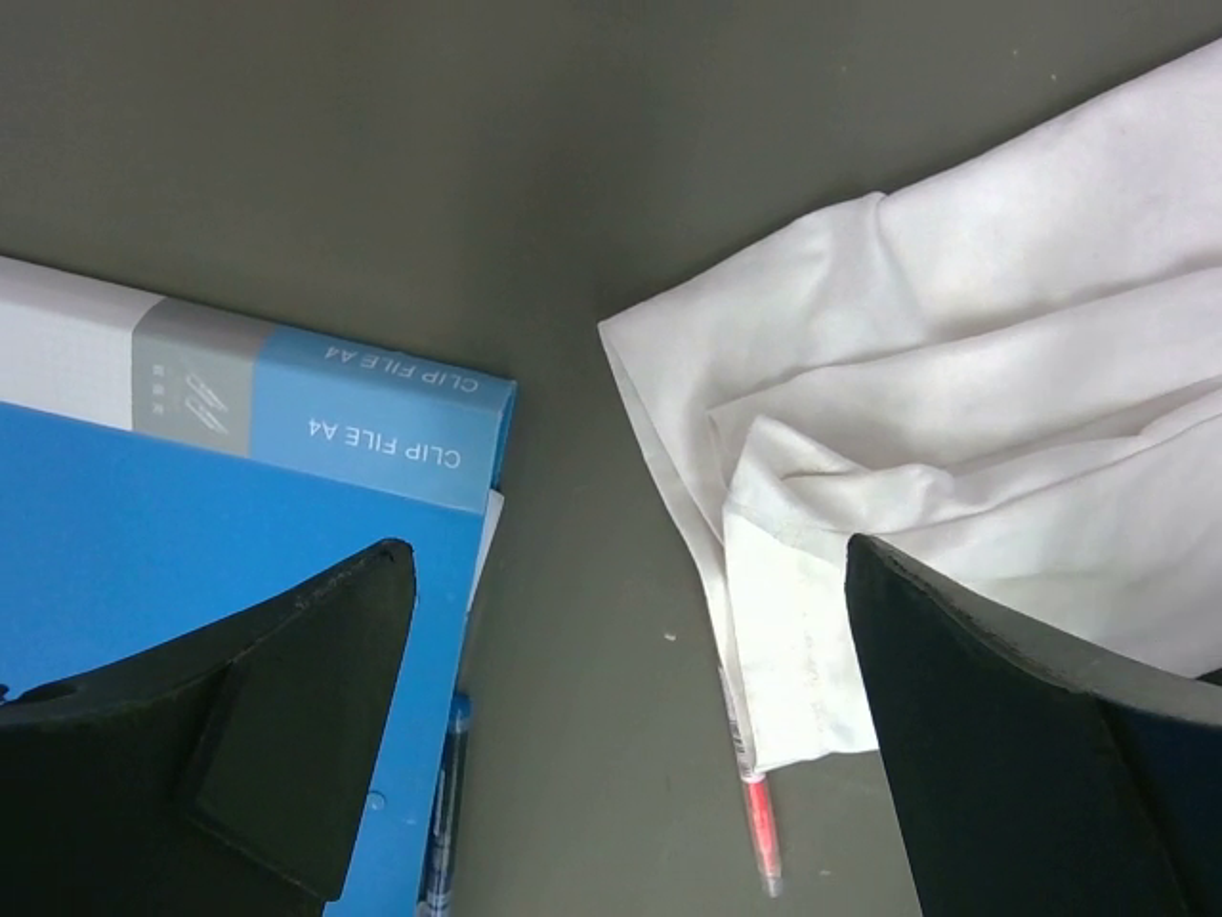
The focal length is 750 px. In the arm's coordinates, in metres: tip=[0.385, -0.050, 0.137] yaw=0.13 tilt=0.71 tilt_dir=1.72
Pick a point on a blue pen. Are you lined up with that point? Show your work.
Blue pen: at (443, 822)
Going straight down, the gripper lands at: (637, 459)
Offset right in the image: about -0.079 m
Offset up in the image: about -0.148 m
Image right, in the arm's axes = (cos(yaw), sin(yaw)) = (cos(0.13), sin(0.13)) = (0.992, 0.130)
Image up, in the arm's axes = (-sin(yaw), cos(yaw)) = (-0.130, 0.992)
Move = offset right * image right + offset up * image up = -0.079 * (0.992, 0.130) + (-0.148) * (-0.130, 0.992) = (-0.059, -0.157) m
New position = tip + move = (0.385, -0.050) + (-0.059, -0.157) = (0.326, -0.207) m
Distance to move = sqrt((-0.059)^2 + (-0.157)^2) = 0.168 m
Lined up (within 0.02 m)? 0.168 >= 0.02, so no
